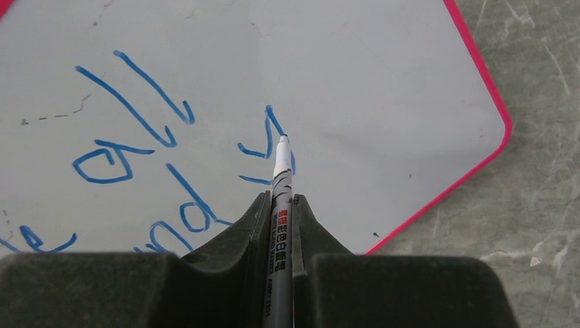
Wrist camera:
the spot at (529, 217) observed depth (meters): 0.266
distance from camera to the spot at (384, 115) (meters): 0.230
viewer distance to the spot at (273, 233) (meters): 0.111
